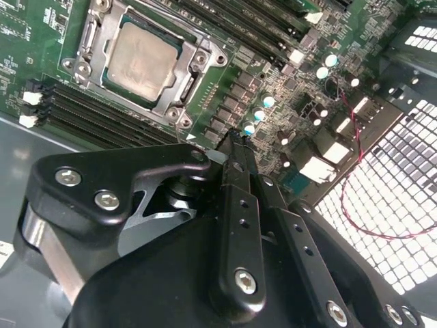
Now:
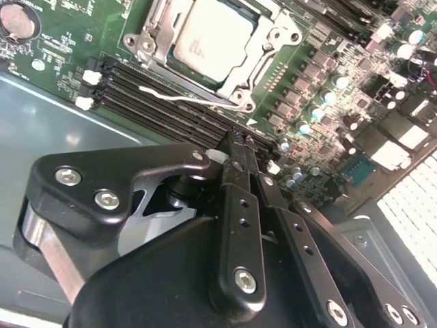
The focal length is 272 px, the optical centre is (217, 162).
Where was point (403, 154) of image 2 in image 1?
[328, 169]
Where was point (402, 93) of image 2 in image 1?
[325, 111]
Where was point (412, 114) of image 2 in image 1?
[336, 131]
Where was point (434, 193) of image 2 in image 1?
[349, 206]
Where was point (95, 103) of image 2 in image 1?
[38, 121]
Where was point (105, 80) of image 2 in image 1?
[46, 100]
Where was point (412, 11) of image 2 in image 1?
[327, 36]
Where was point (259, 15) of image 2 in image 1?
[182, 41]
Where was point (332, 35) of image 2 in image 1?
[256, 58]
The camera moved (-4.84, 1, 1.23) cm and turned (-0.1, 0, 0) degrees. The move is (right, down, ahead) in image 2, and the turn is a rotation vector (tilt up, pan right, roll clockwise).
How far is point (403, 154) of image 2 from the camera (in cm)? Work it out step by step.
Match in image 1: (328, 169)
Lens distortion: small
Corrected for the turn = (328, 169) rotated by (0.1, 0, 0) degrees = (328, 169)
Parallax in x = 328 - 403 = -75 px
Pixels from centre = 328 - 217 = 111 px
Depth = (focal length * move right - pixels from centre * move ahead) / parallax = (272 * (-4.84) - 111 * 1.23) / (-75) = (-1316.48 - 136.53) / (-75) = -1453.01 / (-75) = 19.4 cm
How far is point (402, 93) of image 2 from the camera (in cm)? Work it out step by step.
Match in image 1: (325, 111)
Lens distortion: small
Corrected for the turn = (325, 111) rotated by (0.1, 0, 0) degrees = (325, 111)
Parallax in x = 325 - 402 = -77 px
Pixels from centre = 325 - 217 = 108 px
Depth = (focal length * move right - pixels from centre * move ahead) / parallax = (272 * (-4.84) - 108 * 1.23) / (-77) = (-1316.48 - 132.84) / (-77) = -1449.32 / (-77) = 18.8 cm
